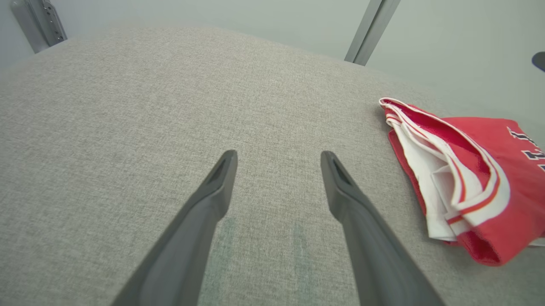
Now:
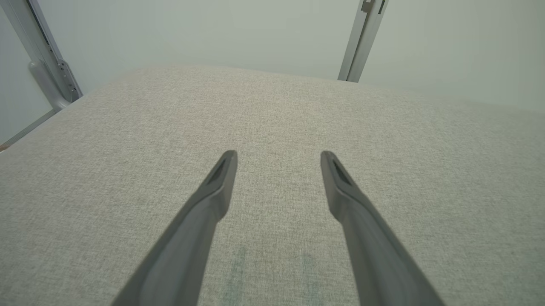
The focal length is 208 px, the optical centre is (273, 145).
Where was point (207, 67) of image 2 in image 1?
[207, 26]
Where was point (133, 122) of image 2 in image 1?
[117, 72]
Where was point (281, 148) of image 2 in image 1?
[280, 120]
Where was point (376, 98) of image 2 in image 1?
[384, 84]
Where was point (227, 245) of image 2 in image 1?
hidden
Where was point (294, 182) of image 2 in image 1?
[291, 158]
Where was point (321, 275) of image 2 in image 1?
[310, 258]
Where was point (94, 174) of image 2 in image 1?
[66, 123]
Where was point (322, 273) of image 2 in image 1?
[312, 256]
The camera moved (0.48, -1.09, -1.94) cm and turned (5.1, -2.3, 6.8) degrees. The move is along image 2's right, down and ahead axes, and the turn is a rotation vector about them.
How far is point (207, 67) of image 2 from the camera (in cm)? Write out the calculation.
Match in image 1: (207, 26)
Lens distortion: small
With the camera's turn undone = (207, 26) rotated by (-5.1, 2.3, -6.8) degrees = (207, 58)
Shift in y = 58 - 67 = -9 px, too small to triangulate
Depth by eye: about 40.4 cm
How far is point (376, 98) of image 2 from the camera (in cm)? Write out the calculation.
Match in image 1: (384, 84)
Lens distortion: small
With the camera's turn undone = (384, 84) rotated by (-5.1, 2.3, -6.8) degrees = (385, 89)
Shift in x = 385 - 376 = 9 px, too small to triangulate
Depth by eye: about 35.3 cm
